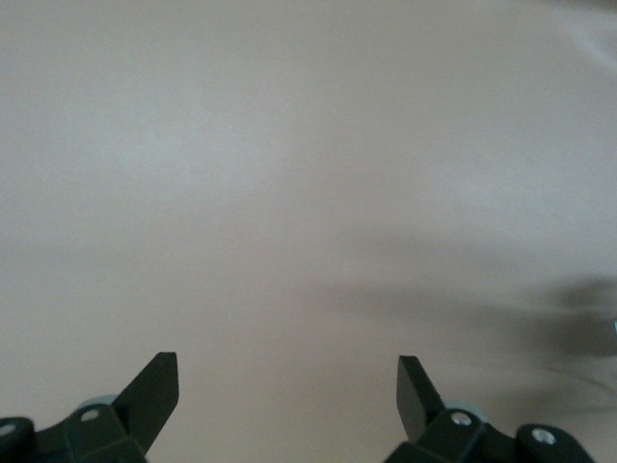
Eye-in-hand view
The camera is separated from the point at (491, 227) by 554mm.
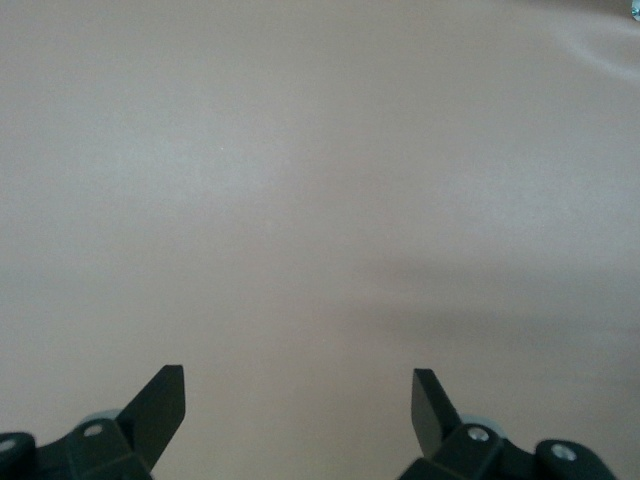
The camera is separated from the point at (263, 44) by 584mm.
